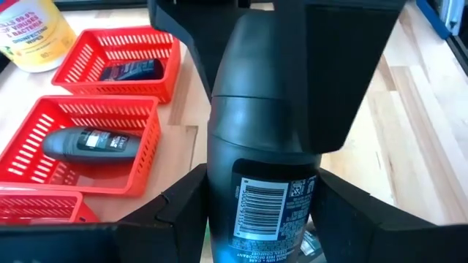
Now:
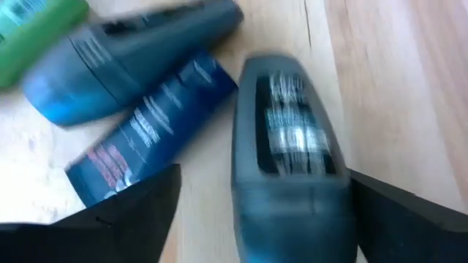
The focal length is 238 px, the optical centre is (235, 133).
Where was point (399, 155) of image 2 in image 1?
out of view
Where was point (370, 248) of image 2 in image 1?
on the gripper
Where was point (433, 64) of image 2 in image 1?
out of view
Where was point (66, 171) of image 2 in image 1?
out of view
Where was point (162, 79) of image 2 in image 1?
out of view
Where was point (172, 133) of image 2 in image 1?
out of view
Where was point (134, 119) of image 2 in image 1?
out of view
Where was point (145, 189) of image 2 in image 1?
on the gripper
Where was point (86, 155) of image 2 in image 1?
out of view
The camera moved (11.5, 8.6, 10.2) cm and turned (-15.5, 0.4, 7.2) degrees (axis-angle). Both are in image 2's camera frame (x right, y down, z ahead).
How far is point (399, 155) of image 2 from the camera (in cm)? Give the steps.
In image 1: out of view, so can't triangulate
Estimated depth ≈ 11.6 cm
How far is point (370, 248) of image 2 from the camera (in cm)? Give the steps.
In image 1: it moves with the camera, so can't triangulate
Estimated depth ≈ 8.2 cm
